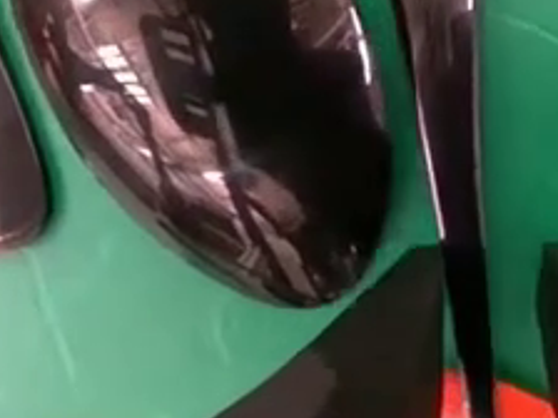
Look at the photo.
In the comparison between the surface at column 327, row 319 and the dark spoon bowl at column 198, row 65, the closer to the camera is the dark spoon bowl at column 198, row 65.
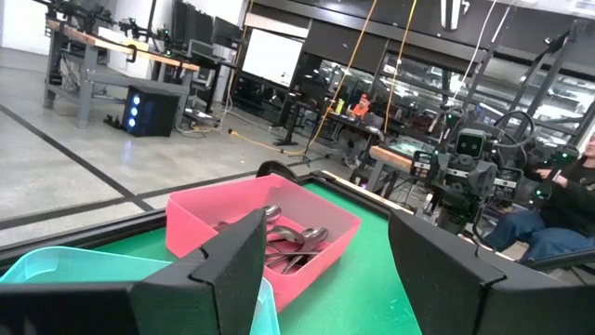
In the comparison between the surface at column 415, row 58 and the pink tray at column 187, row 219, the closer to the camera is the pink tray at column 187, row 219.
